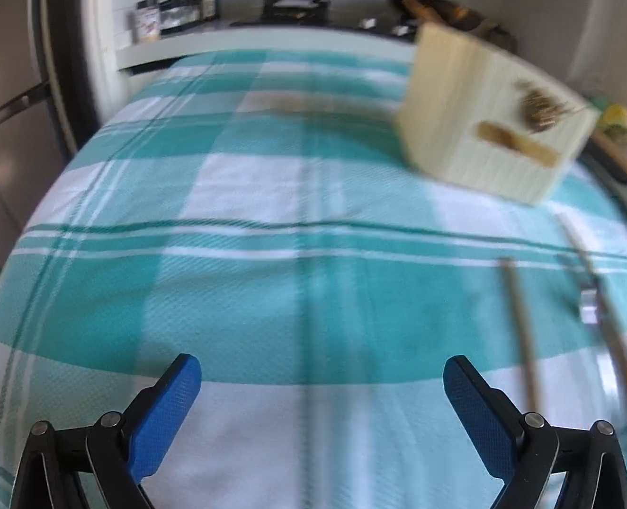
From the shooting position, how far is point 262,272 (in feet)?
0.501

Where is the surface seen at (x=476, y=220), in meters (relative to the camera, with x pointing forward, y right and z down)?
(0.204, 0.127, -0.028)

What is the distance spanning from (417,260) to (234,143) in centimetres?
17.9

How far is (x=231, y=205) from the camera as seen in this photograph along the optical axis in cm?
18.5

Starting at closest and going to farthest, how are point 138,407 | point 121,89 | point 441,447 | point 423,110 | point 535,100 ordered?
point 138,407
point 441,447
point 535,100
point 423,110
point 121,89

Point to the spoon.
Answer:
(589, 306)

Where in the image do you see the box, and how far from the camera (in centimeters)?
(488, 122), 17.9 centimeters

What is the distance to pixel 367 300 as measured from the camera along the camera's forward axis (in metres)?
0.148

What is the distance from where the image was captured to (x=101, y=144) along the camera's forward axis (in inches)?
9.37

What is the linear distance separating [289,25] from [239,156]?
534 millimetres

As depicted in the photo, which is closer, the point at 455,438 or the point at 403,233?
the point at 455,438

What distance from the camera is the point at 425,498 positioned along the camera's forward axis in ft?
0.276

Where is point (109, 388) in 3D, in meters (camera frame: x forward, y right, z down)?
(0.102, -0.096, 0.061)

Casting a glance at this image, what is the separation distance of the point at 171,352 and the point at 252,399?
44 millimetres

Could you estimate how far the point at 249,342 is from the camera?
0.127 metres

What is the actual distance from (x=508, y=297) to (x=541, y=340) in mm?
38

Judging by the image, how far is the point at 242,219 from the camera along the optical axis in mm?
177

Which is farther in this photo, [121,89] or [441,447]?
[121,89]

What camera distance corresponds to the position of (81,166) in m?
0.210
